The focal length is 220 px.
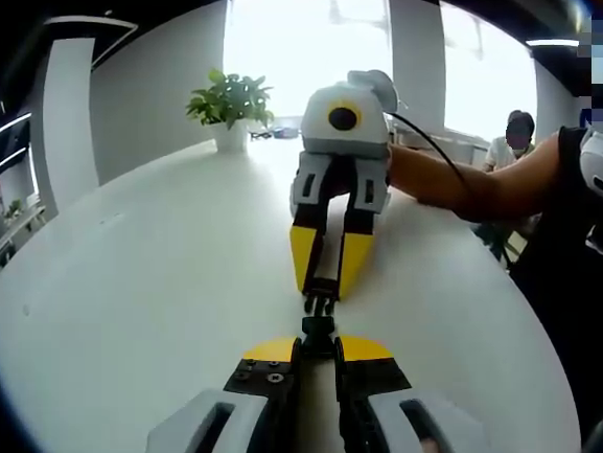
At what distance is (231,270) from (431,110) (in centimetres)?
244.9

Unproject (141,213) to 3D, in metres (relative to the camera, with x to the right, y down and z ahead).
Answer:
(-0.291, -0.026, 0.326)

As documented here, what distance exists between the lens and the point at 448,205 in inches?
11.38

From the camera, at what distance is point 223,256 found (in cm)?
21.1

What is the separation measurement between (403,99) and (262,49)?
5.079 ft

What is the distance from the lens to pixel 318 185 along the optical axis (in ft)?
0.601

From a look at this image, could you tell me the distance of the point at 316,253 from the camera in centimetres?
16.8

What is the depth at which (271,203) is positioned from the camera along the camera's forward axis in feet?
1.070

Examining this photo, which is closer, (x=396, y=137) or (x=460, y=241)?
(x=460, y=241)

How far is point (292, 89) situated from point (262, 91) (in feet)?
4.862

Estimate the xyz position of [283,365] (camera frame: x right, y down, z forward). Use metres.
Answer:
(-0.008, 0.057, 0.078)

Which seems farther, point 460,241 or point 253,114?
point 253,114

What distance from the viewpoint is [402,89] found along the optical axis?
172.8 cm

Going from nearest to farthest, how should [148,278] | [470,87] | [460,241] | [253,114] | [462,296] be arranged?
[462,296] < [148,278] < [460,241] < [253,114] < [470,87]

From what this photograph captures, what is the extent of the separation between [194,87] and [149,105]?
2.228 feet

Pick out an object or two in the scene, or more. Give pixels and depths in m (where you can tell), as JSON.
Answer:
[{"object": "white round table", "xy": [124, 285], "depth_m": 0.169}, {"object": "buckle", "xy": [319, 330], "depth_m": 0.122}, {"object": "potted plant", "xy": [232, 103], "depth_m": 0.728}, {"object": "seated person", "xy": [512, 140]}]

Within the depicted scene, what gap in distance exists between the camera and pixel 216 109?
688 millimetres

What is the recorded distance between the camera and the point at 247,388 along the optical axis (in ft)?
0.200
